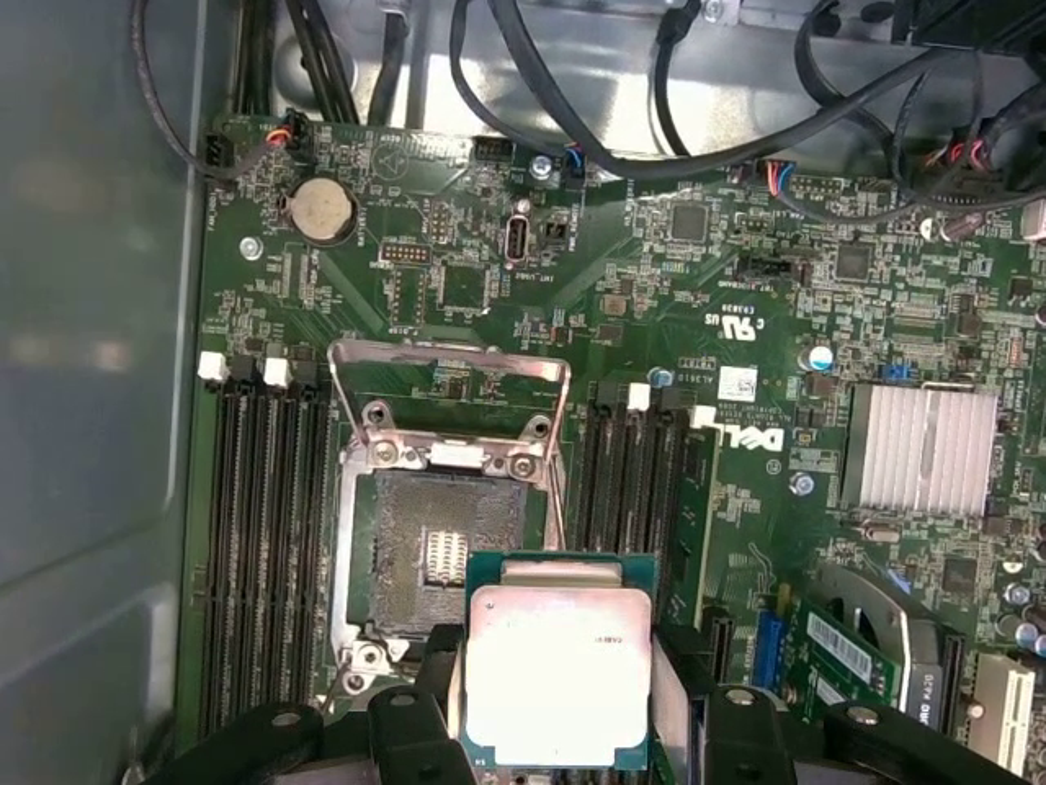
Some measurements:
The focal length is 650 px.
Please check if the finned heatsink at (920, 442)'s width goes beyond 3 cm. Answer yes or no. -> Yes
